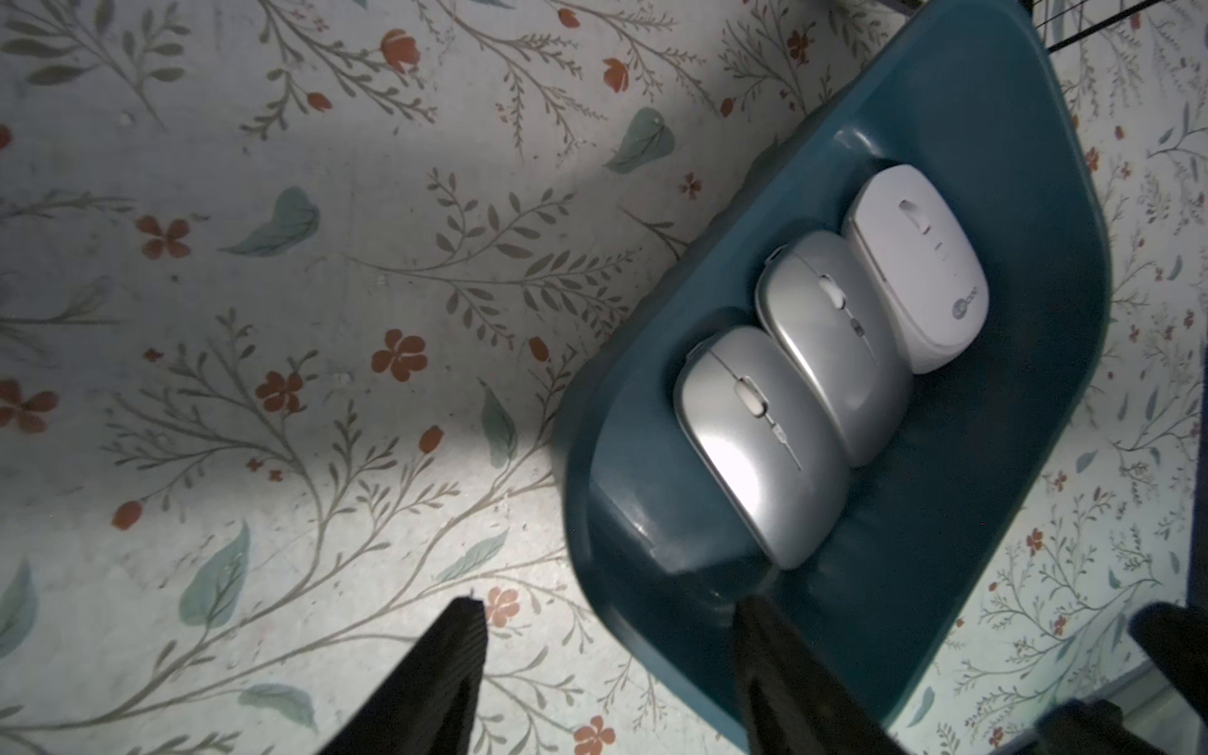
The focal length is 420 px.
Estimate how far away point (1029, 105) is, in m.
0.172
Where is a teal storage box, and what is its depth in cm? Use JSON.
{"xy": [954, 106], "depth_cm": 18.4}
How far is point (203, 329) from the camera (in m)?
0.125
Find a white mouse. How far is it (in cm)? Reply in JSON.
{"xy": [903, 231], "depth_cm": 19.0}
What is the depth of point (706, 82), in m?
0.179
